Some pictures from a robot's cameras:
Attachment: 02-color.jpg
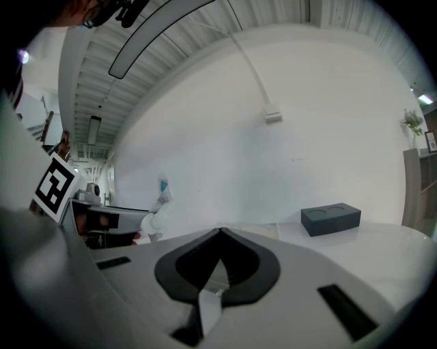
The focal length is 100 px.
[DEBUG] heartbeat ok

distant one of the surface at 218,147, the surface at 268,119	the surface at 218,147
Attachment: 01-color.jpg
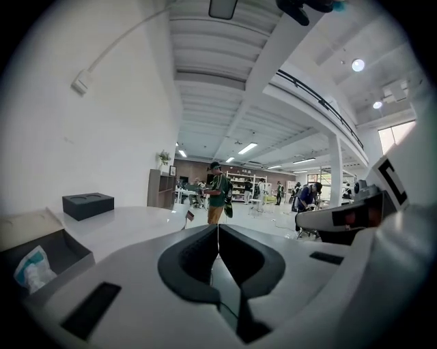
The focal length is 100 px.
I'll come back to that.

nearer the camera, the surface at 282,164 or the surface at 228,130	the surface at 228,130
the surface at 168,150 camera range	63.4 inches
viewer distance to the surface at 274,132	103.6 inches
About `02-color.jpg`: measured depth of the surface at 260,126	19.7 inches
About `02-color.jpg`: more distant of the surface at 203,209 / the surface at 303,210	the surface at 203,209
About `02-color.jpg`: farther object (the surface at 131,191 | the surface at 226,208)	the surface at 131,191
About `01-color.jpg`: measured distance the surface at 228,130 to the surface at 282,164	107.9 inches
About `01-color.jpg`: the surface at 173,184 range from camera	68.3 inches
